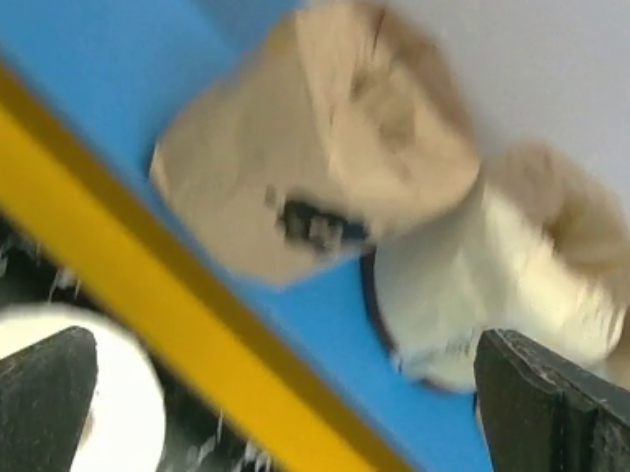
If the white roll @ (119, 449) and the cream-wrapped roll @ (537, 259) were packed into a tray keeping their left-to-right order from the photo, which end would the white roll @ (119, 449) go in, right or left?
left

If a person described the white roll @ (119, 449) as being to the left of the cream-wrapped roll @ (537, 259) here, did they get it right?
yes

